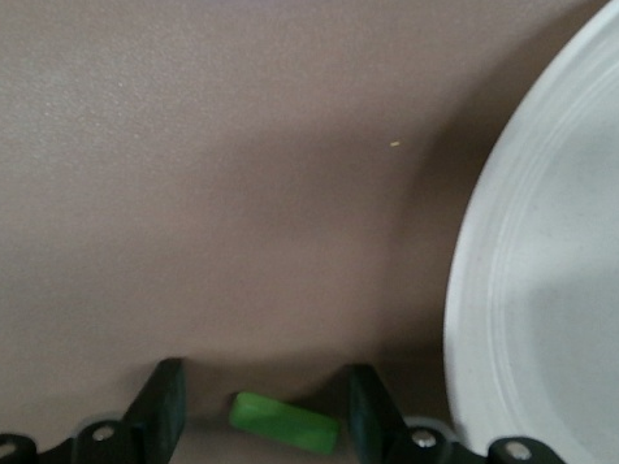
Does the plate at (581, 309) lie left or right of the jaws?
Looks like right.
